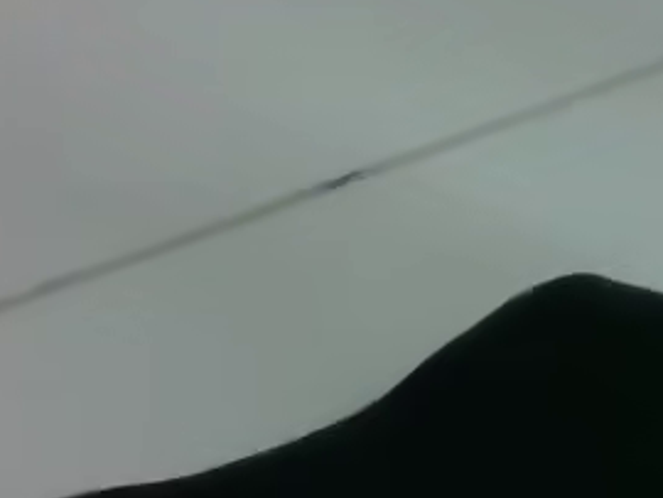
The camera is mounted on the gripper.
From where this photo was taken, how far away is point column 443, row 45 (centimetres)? 58.0
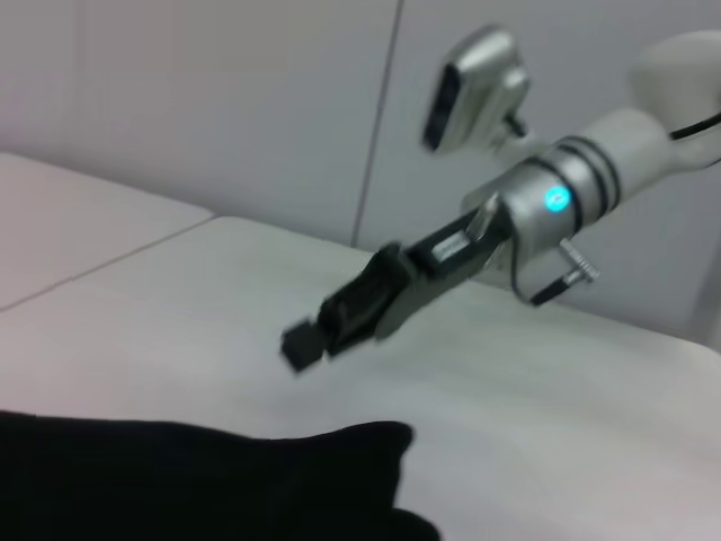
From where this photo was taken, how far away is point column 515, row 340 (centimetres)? 64.8
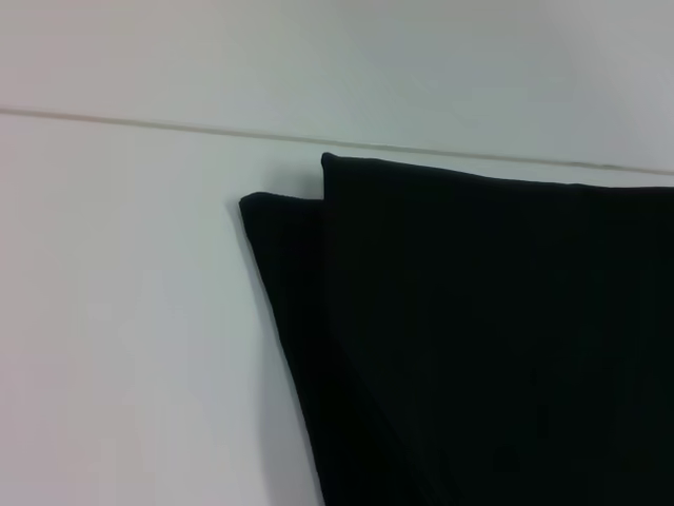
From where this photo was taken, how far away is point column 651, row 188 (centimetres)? 42.4
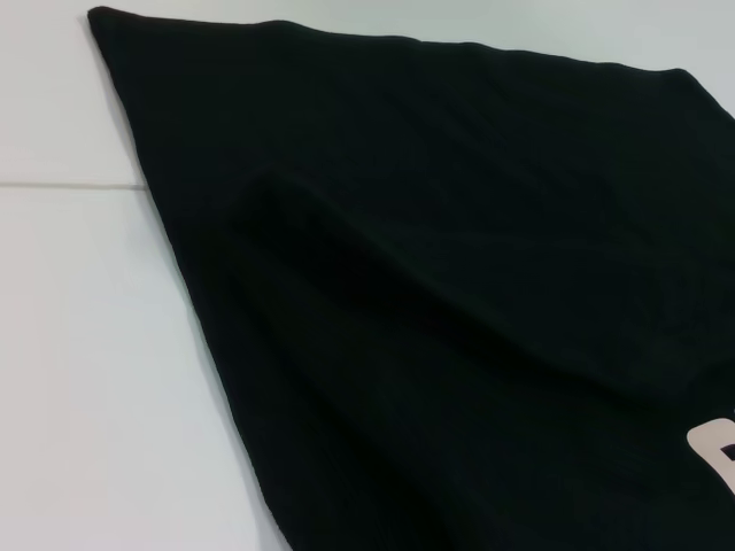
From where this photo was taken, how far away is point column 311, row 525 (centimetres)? 22.6
